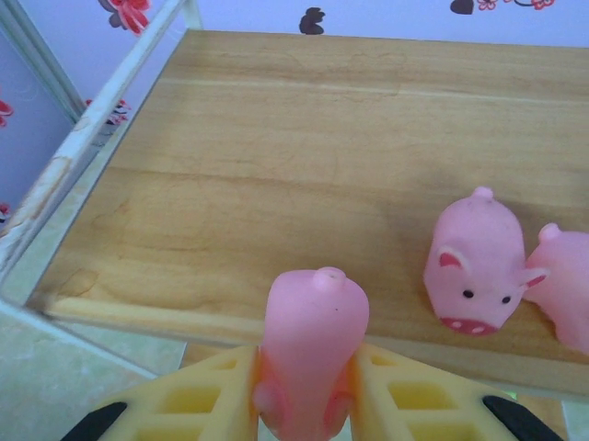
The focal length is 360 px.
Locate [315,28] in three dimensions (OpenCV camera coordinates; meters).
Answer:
(0.023, -0.248, 0.456)

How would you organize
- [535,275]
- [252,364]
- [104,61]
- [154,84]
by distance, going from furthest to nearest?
[104,61]
[154,84]
[535,275]
[252,364]

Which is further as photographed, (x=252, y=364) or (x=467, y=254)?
(x=467, y=254)

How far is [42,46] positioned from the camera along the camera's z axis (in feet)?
1.925

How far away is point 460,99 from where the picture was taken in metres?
0.191

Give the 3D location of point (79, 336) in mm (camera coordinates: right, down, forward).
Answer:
(-96, 51, 157)

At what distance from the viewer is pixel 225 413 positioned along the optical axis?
0.060 meters

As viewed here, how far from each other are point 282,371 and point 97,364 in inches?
18.26

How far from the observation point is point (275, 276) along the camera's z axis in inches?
5.47

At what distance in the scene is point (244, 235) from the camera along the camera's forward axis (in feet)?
0.492

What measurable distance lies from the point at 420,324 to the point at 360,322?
54mm

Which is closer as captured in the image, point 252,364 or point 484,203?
point 252,364

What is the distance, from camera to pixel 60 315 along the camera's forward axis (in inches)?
5.35

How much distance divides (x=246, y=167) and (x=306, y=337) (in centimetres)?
10.8

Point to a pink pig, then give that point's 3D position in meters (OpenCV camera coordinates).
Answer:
(312,349), at (0.003, 0.029, 0.080)

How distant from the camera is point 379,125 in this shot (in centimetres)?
18.2

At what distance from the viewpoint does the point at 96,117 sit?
0.158 m

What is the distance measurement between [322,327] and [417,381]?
22 mm
